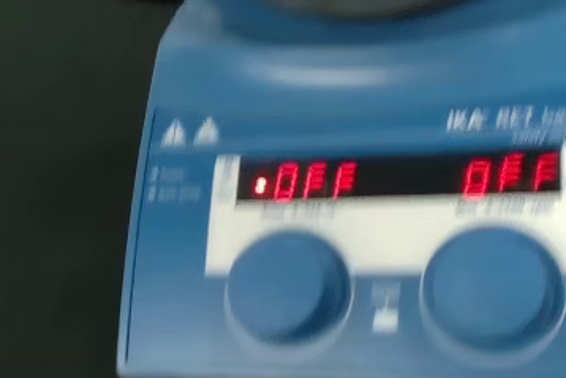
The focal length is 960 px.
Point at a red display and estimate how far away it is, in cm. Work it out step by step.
Position in the image: (479, 174)
Edges: (239, 184), (558, 172)
Size in pixels = sqrt((558 - 239)^2 + (184 - 172)^2) = 319 px
True size ≈ 10.1 cm
Depth = focal length * true size / size in pixels = 960 * 10.1 / 319 = 30.4 cm
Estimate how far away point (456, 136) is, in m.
0.30
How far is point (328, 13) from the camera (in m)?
0.34
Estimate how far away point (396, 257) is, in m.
0.29
